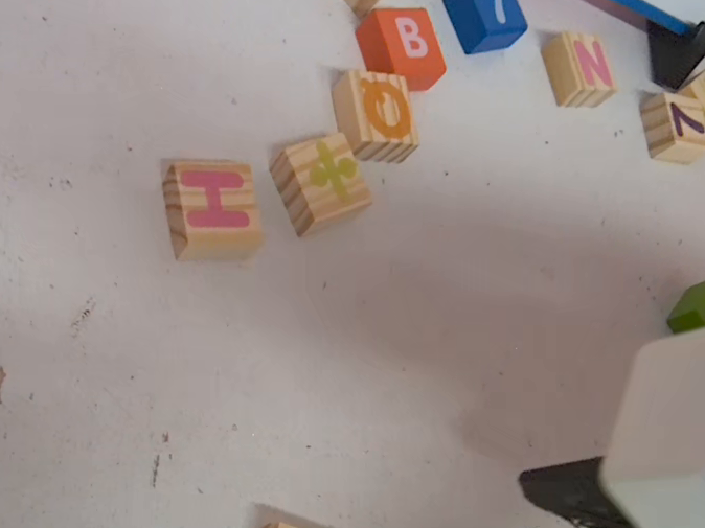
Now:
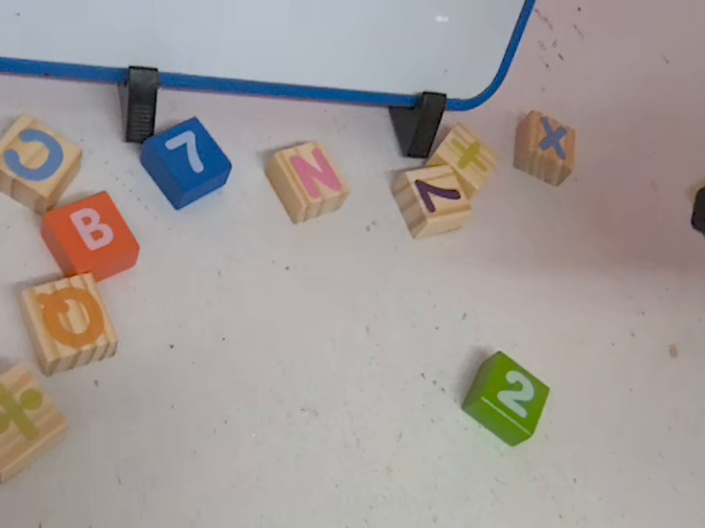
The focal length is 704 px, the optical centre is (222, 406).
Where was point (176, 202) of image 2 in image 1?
[468, 46]
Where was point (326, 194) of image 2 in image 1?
[598, 86]
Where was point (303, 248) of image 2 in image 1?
[562, 130]
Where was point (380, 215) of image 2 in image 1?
[627, 126]
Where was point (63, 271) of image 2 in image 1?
[374, 69]
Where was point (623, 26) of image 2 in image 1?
out of view
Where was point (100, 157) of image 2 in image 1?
out of view
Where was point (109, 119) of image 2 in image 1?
out of view
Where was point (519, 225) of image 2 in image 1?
out of view
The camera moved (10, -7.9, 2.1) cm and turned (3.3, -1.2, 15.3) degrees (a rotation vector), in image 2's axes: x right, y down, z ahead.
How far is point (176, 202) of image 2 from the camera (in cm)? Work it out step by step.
Same point in image 1: (468, 46)
Lens distortion: small, but non-square pixels can throw off triangulation
Estimated depth ~ 31.5 cm
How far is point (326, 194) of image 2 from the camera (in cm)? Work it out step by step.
Same point in image 1: (598, 86)
Lens distortion: small, but non-square pixels can throw off triangulation
Estimated depth ~ 33.0 cm
